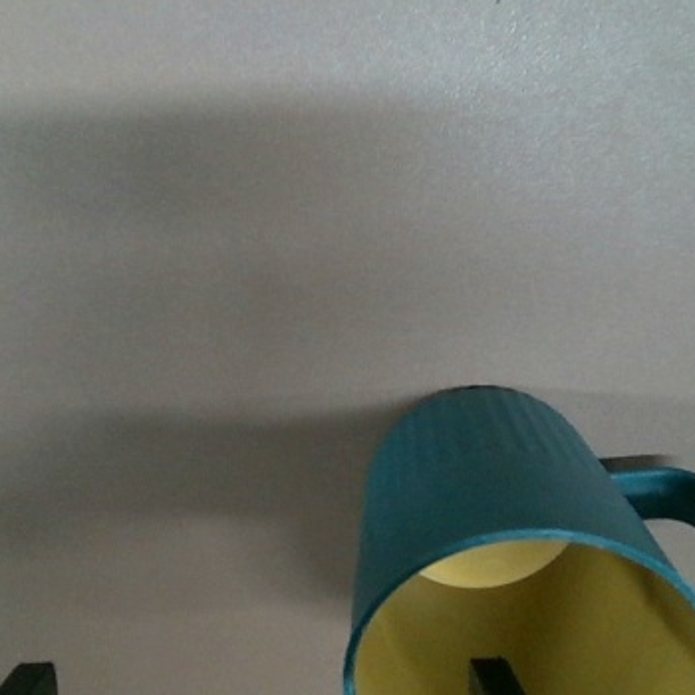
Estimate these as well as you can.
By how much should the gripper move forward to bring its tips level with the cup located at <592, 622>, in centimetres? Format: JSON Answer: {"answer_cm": 5.4}
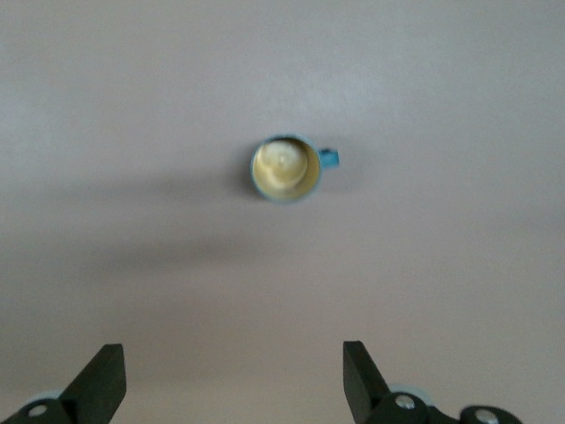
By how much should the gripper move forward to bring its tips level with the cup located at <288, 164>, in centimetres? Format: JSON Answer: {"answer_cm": 37.7}
